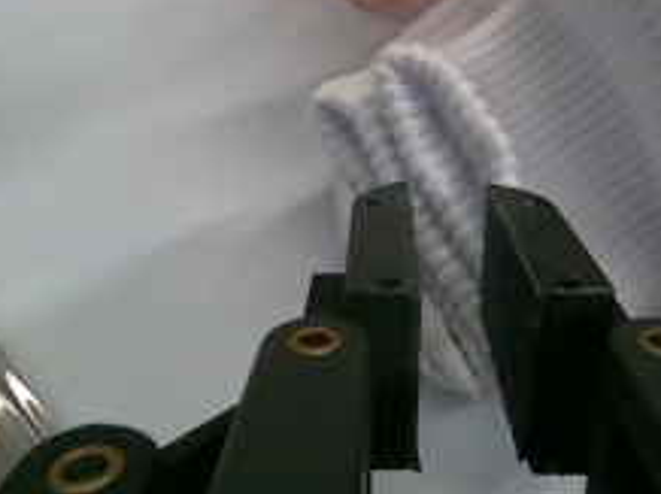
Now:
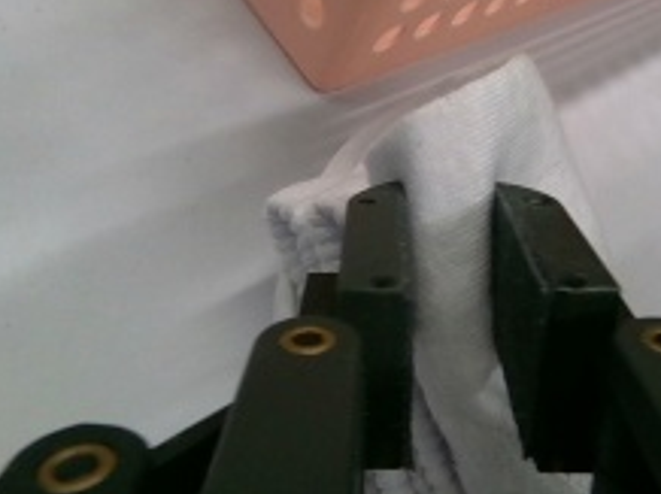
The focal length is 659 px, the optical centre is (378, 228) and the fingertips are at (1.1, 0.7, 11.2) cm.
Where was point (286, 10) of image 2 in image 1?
out of view
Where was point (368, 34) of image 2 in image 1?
out of view
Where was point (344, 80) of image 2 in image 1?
out of view
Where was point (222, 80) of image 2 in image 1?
[265, 0]
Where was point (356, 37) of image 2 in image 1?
out of view
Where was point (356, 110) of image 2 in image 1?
[402, 25]
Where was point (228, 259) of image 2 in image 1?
[285, 167]
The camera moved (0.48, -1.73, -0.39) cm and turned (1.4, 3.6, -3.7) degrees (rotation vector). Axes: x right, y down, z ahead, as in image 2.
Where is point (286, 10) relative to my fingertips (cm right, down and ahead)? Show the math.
Same point in image 1: out of view, so can't triangulate
Estimated depth ~ 16.8 cm
Right of the camera = (x - centre x) * depth / focal length = (286 - 378) * 16.8 / 659 = -2.3 cm
Down from the camera = (y - centre y) * depth / focal length = (10 - 228) * 16.8 / 659 = -5.6 cm
Offset = (right, down, depth) - fingertips = (-2.3, -5.6, 16.8) - (1.1, 0.7, 11.2) = (-3.4, -6.3, 5.6) cm
Between the fingers? no
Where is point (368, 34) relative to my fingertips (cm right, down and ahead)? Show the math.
Same point in image 1: out of view, so can't triangulate
Estimated depth ~ 15.6 cm
Right of the camera = (x - centre x) * depth / focal length = (368 - 378) * 15.6 / 659 = -0.2 cm
Down from the camera = (y - centre y) * depth / focal length = (34 - 228) * 15.6 / 659 = -4.6 cm
Offset = (right, down, depth) - fingertips = (-0.2, -4.6, 15.6) - (1.1, 0.7, 11.2) = (-1.3, -5.3, 4.4) cm
Between the fingers? no
